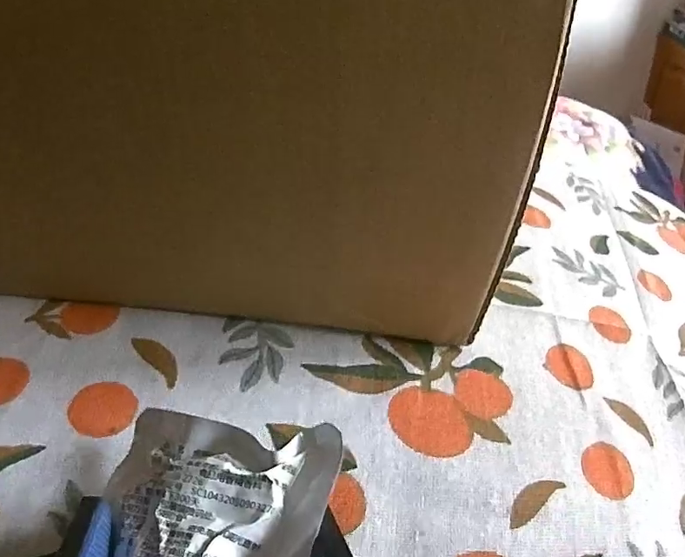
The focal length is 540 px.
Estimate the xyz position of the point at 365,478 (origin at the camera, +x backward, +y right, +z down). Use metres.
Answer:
(-0.135, 0.008, 0.052)

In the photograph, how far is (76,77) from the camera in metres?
0.113

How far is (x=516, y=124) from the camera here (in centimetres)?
12.1

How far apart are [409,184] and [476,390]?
0.226 feet

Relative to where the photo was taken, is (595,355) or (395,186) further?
(595,355)

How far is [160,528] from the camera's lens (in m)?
0.095

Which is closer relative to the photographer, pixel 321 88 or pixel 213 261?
pixel 321 88

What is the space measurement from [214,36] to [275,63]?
15 millimetres

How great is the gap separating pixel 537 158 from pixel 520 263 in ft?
0.310

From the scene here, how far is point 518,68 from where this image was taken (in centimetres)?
11.2

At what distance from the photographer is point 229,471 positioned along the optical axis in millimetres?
106

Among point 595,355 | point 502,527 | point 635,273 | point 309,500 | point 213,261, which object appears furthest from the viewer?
point 635,273

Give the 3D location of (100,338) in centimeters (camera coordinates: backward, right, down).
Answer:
(-16.0, -7.8, 1.8)

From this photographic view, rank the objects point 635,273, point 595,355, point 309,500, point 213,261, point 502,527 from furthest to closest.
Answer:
point 635,273 → point 595,355 → point 213,261 → point 502,527 → point 309,500

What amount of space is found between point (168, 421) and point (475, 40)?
0.369 feet

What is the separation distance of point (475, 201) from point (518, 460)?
7.4 cm

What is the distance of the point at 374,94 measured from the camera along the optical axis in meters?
0.119

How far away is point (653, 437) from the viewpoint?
159 mm

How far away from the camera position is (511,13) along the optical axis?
103mm

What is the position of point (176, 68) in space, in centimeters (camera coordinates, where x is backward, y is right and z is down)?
(-11.4, -3.5, -5.0)

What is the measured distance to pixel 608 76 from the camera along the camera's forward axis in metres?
1.770

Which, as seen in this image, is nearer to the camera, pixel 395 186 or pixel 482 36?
pixel 482 36

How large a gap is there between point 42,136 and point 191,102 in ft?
0.143
